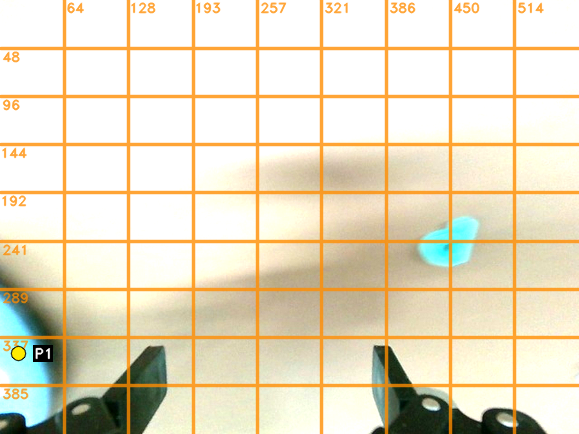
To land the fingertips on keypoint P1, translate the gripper 7.1 in left, 1.4 in down and 2.9 in forward.
